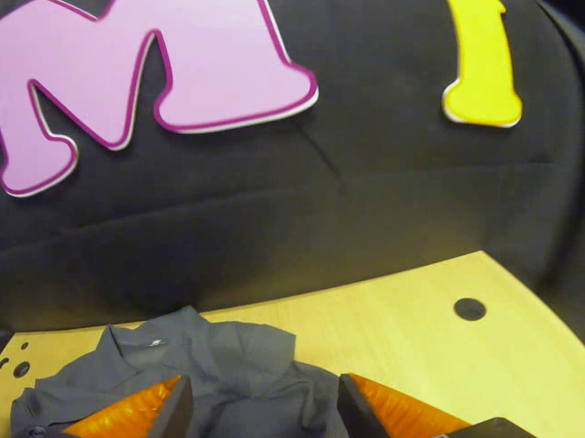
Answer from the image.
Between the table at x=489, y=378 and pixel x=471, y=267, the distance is 10.0 inches.
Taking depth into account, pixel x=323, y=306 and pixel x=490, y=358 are 10.5 inches apart.
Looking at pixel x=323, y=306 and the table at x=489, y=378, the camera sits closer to the table at x=489, y=378.
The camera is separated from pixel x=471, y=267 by 17.6 inches.
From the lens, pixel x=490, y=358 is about 10.4 inches away.
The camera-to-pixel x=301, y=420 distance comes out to 8.8 inches.
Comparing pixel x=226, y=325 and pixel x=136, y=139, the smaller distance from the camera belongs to pixel x=136, y=139.
